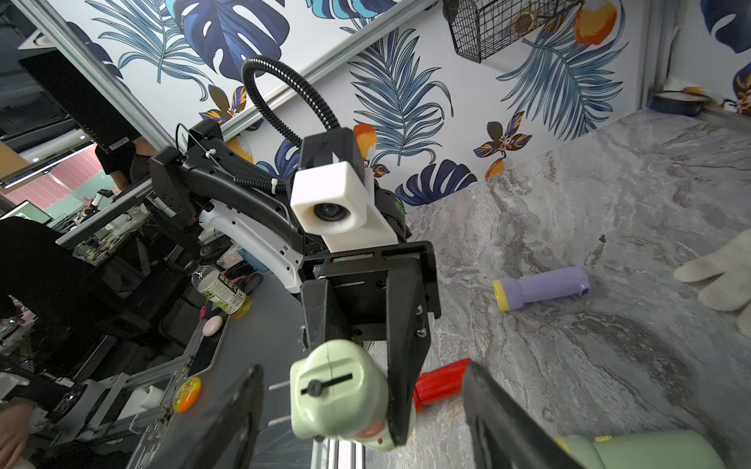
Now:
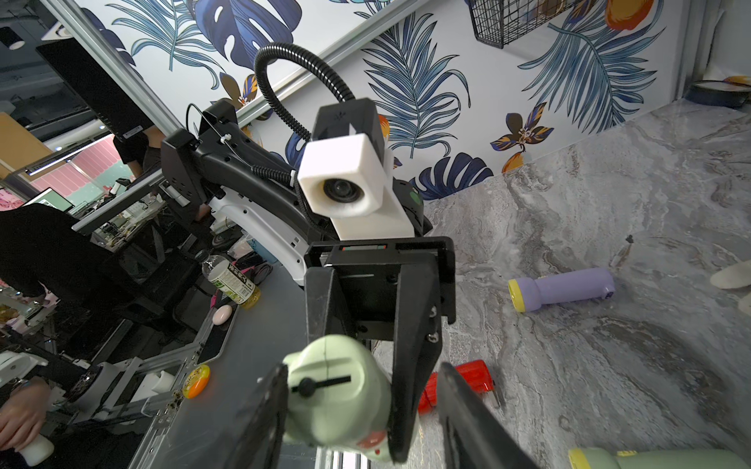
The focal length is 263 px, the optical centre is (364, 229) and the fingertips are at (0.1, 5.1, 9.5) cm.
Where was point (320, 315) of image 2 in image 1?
[319, 324]
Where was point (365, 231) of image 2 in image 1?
[353, 243]
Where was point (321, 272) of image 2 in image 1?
[316, 284]
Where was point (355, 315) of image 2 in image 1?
[350, 320]
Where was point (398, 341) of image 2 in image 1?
[391, 339]
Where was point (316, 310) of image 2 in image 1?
[315, 320]
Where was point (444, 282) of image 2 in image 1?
[427, 282]
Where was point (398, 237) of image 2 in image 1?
[383, 245]
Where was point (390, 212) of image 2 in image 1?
[374, 225]
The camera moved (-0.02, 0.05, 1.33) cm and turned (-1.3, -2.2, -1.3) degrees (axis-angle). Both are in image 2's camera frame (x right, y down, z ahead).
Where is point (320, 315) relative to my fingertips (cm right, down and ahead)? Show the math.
Same point in image 1: (319, 324)
Lens distortion: small
With the camera's turn undone = (319, 324) rotated by (1.3, 2.2, 1.3) degrees = (328, 316)
Shift in x = 328 - 320 = 8 px, too small to triangulate
Depth by eye ~ 14.3 cm
Right of the camera ~ -2.3 cm
Down from the camera ~ 4.4 cm
Offset = (right, down, depth) - fingertips = (-2.3, 4.4, 14.3) - (0.1, 5.1, 9.5) = (-2.4, -0.7, 4.8) cm
If I closed now, would that point be between the fingertips? no
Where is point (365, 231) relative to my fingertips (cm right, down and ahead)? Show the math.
Same point in image 1: (353, 243)
Lens distortion: small
With the camera's turn undone = (353, 243) rotated by (1.3, 2.2, 1.3) degrees = (363, 237)
Shift in y = 237 - 231 = 6 px, too small to triangulate
Depth by eye ~ 17.3 cm
Right of the camera = (x - centre x) * depth / focal length = (365 - 364) * 17.3 / 263 = 0.1 cm
Down from the camera = (y - centre y) * depth / focal length = (231 - 229) * 17.3 / 263 = 0.1 cm
Offset = (right, down, depth) - fingertips = (0.1, 0.1, 17.3) - (0.1, 5.1, 9.5) = (0.0, -5.0, 7.8) cm
If I closed now, would that point be between the fingertips? no
